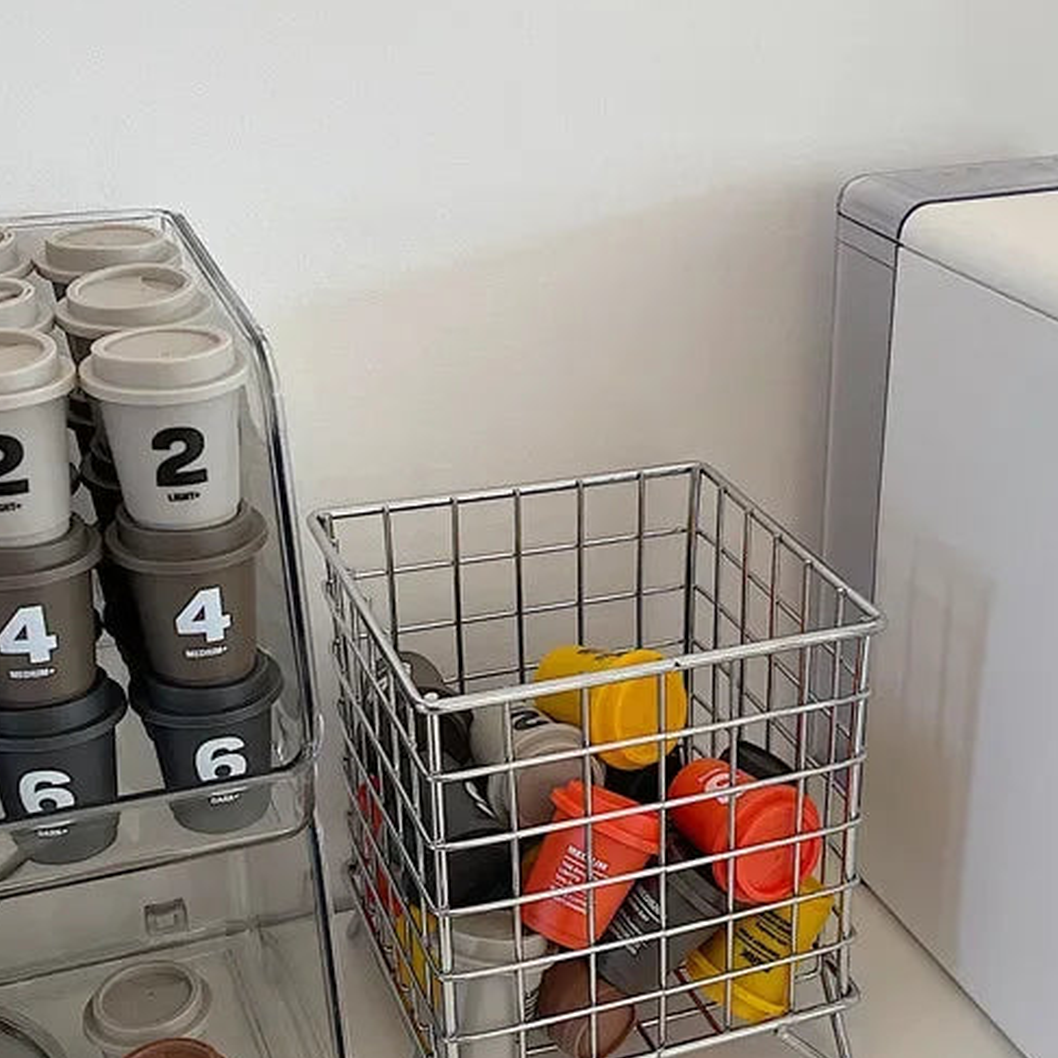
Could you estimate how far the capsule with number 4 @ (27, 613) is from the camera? 67.5 centimeters
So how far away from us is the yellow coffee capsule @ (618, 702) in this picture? 77.4 centimeters
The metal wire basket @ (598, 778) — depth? 78.5 centimeters
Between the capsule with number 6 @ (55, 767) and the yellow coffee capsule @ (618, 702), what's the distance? 16.7 centimeters
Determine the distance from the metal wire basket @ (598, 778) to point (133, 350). 19.3 centimeters
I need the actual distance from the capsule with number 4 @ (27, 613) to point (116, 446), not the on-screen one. 4.8 centimeters
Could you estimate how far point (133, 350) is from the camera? 68.0 centimeters
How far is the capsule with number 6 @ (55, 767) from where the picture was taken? 69.2 centimeters
